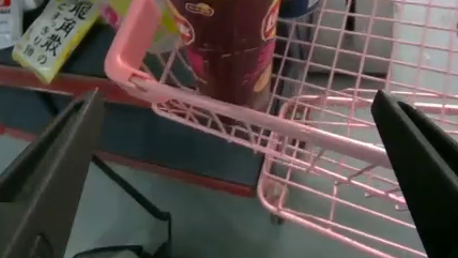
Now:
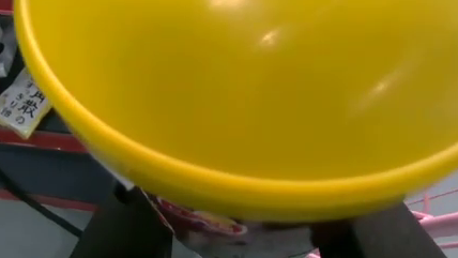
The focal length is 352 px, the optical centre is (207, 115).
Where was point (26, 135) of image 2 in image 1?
[47, 78]
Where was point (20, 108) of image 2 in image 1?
[44, 45]
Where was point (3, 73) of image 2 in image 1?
[33, 4]
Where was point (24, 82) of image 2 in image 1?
[51, 13]
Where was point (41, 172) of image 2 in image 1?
[105, 127]
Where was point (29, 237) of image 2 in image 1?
[96, 196]
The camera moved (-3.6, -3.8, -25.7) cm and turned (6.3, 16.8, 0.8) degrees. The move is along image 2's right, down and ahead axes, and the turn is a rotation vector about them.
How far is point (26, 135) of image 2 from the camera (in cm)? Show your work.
Same point in image 1: (47, 78)
Lens distortion: small
Corrected for the turn = (47, 78) rotated by (-6.3, -16.8, -0.8) degrees = (-100, 117)
Disparity in x = -100 - 26 = -126 px
Pixels from centre = -100 - 207 = -307 px
Depth = (focal length * move right - pixels from centre * move ahead) / disparity = (352 * (-3.6) - (-307) * (-25.7)) / (-126) = (-1267.2 - 7889.9) / (-126) = -9157.1 / (-126) = 72.7 cm
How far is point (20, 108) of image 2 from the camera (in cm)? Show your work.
Same point in image 1: (44, 45)
Lens distortion: small
Corrected for the turn = (44, 45) rotated by (-6.3, -16.8, -0.8) degrees = (-102, 78)
Disparity in x = -102 - 20 = -122 px
Pixels from centre = -102 - 207 = -309 px
Depth = (focal length * move right - pixels from centre * move ahead) / disparity = (352 * (-3.6) - (-309) * (-25.7)) / (-122) = (-1267.2 - 7941.3) / (-122) = -9208.5 / (-122) = 75.5 cm
